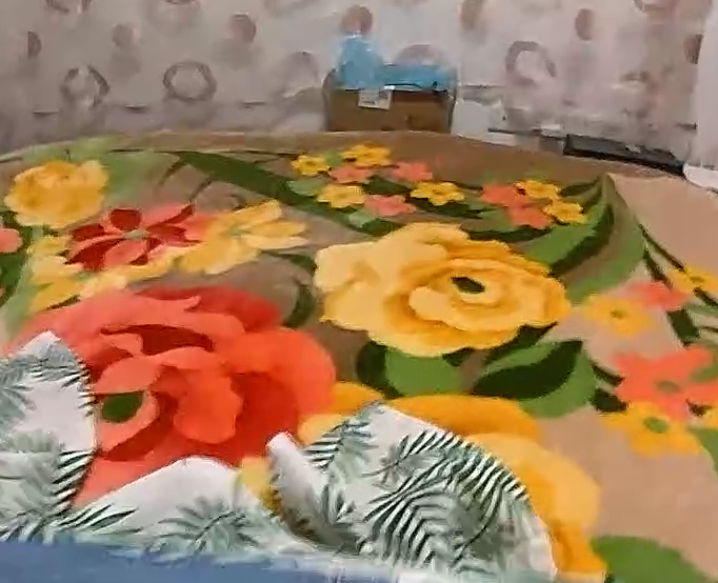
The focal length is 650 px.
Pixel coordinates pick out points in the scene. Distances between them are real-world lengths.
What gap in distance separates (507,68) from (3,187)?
1271mm

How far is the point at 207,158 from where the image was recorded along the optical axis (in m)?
1.028

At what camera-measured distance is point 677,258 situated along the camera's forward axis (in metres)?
0.790

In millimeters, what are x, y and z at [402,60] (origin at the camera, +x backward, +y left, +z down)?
(-1737, -108, -633)

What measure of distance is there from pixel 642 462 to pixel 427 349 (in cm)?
21.1

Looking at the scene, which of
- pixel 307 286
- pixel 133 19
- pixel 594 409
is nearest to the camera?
pixel 594 409

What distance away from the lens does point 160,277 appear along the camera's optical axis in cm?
70.8

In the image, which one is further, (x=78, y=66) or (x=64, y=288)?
(x=78, y=66)

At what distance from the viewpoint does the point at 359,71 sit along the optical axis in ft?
5.500

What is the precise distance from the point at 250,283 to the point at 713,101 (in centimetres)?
155.9

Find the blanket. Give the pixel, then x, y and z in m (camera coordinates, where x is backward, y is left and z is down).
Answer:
[607, 349], at (-0.603, -0.234, 0.047)

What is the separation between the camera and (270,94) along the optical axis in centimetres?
181.9

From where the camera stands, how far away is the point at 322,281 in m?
0.692

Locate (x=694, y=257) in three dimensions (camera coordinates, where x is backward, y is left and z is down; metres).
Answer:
(-0.797, -0.428, -0.066)

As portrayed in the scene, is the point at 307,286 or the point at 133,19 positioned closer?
the point at 307,286

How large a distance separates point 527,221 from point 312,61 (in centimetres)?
113.0

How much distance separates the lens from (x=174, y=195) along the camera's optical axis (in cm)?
91.2

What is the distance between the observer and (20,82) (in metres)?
1.810
